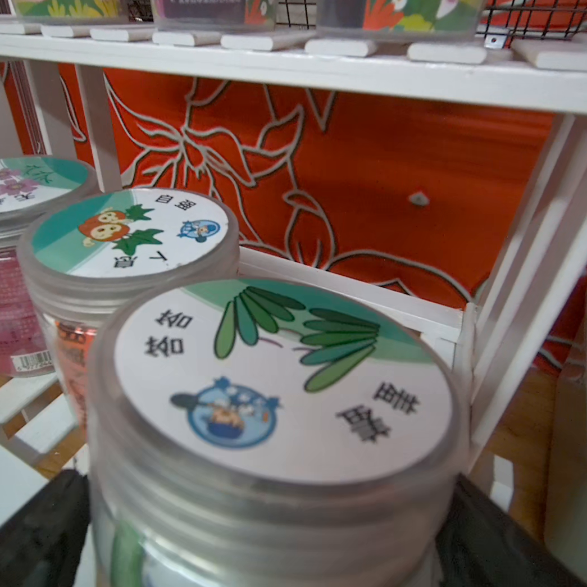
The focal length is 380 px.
Identify whether the end effector should move up or down in the wrist image to point at the flower-lidded jar at pixel (277, 415). Tell me briefly. Shift up.
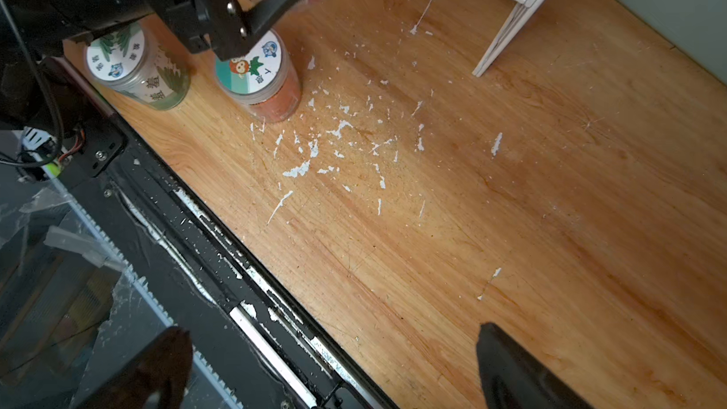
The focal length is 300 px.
Identify whether the end effector should move up or down in the wrist image to point at the flower-lid seed container at pixel (132, 64). Tell me briefly. Shift up.
